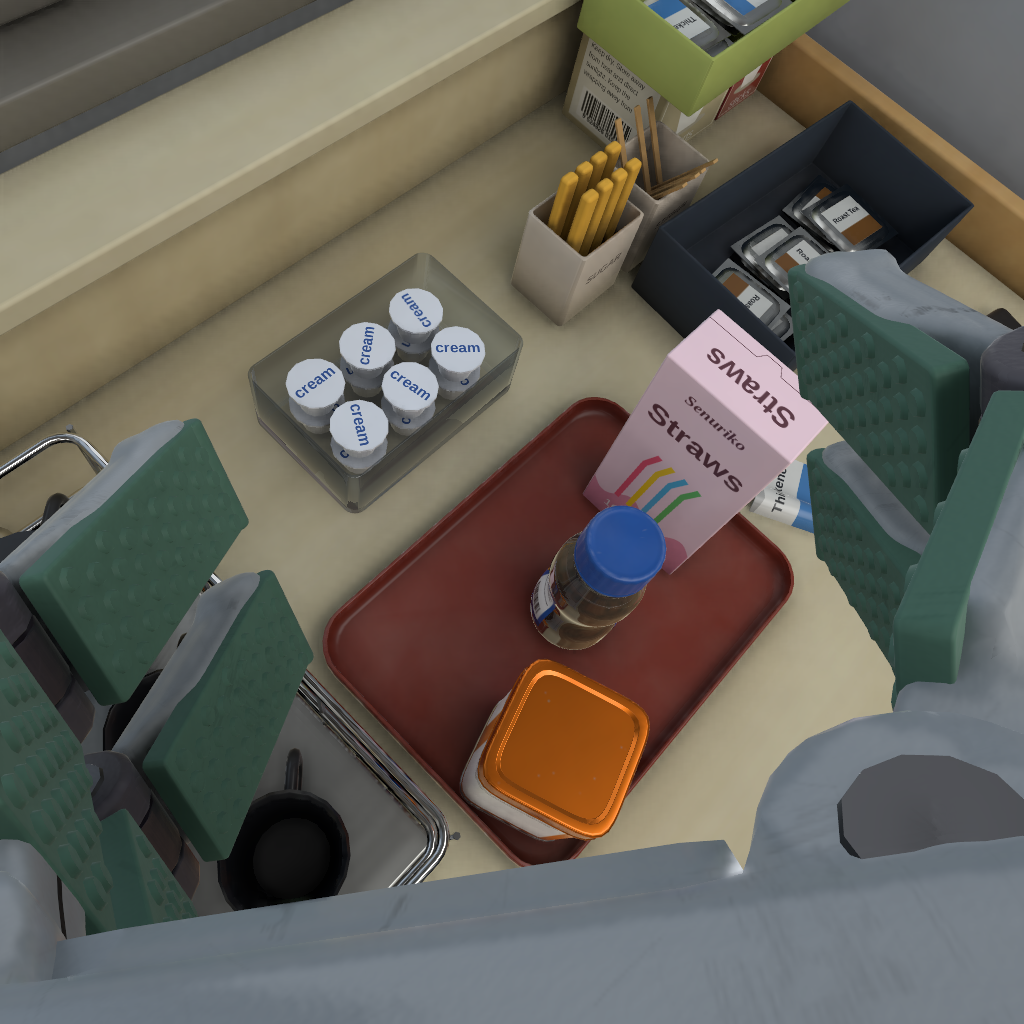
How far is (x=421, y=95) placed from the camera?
630 mm

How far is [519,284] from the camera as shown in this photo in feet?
2.25

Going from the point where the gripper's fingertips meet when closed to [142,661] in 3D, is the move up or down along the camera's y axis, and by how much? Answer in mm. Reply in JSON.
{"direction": "down", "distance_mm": 20}

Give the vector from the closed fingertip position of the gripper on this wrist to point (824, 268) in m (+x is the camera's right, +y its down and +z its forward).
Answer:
(0.041, -0.032, -0.020)

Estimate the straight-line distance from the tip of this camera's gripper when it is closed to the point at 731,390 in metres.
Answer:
0.35

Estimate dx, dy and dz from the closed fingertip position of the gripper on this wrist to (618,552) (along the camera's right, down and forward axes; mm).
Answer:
(59, 23, 330)

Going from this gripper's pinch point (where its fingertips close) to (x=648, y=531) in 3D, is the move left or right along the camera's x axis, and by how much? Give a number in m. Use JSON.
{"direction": "right", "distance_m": 0.077}

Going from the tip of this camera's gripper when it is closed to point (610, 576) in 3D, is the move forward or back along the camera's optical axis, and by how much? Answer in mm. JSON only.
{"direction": "forward", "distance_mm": 324}

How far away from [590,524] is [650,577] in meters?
0.04

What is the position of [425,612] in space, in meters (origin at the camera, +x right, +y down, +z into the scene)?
(-0.060, 0.070, 0.568)

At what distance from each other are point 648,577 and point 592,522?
4.4 cm

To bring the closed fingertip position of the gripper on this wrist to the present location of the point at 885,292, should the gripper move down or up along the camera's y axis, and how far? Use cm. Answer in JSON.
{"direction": "up", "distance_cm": 2.6}

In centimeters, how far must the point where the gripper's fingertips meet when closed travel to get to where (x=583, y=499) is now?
49.7

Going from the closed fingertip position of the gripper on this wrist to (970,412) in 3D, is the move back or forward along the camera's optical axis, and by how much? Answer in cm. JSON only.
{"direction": "back", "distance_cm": 4.3}

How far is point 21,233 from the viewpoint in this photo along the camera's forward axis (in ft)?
1.50

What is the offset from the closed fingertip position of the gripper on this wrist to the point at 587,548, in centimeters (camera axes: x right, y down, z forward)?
(4.1, 2.1, 32.8)

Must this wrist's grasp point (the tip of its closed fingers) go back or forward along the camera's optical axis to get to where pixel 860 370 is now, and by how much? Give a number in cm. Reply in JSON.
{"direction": "back", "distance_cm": 3.2}

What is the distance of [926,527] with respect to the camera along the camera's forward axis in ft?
0.29

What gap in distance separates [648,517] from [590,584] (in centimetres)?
5.1

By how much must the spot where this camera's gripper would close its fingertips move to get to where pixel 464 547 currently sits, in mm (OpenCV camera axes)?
(-35, 26, 462)
